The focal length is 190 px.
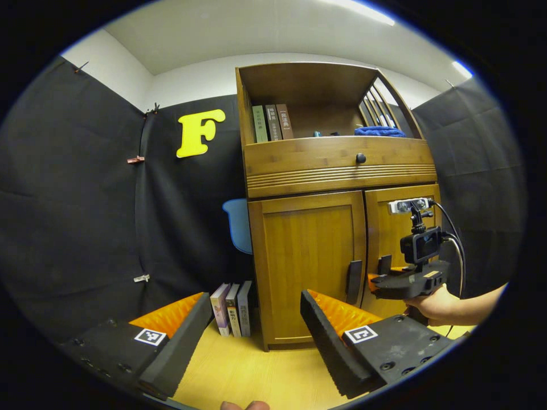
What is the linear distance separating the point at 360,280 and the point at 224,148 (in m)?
0.883

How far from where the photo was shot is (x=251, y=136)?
0.556 metres

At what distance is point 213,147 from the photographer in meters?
0.886

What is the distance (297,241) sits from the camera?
0.424m

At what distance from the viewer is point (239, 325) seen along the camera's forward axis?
1.815ft

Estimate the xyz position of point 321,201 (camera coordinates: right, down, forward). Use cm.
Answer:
(11.3, -1.0, 41.8)

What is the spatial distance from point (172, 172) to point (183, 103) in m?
0.539

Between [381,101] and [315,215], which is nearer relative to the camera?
[315,215]

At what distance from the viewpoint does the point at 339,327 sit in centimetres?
8.0

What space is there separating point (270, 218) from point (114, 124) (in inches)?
39.30

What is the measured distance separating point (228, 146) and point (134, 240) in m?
0.757

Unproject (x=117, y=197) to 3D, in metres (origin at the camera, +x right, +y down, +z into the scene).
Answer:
(-0.761, -0.044, 0.656)

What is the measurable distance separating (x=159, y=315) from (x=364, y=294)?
0.502m

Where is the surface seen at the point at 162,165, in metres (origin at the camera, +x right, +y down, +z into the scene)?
(-0.610, -0.252, 0.859)

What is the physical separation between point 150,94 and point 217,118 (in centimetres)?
74.7

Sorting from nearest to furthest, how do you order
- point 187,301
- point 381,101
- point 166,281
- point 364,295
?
point 187,301 < point 364,295 < point 381,101 < point 166,281

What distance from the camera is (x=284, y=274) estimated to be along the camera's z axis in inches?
16.70

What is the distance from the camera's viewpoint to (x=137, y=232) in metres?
0.769

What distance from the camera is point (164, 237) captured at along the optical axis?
856 mm

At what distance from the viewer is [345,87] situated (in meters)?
0.647

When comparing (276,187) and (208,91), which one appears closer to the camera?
(276,187)

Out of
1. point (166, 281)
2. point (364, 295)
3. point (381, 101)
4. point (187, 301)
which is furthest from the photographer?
point (166, 281)

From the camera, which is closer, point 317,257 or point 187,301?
point 187,301
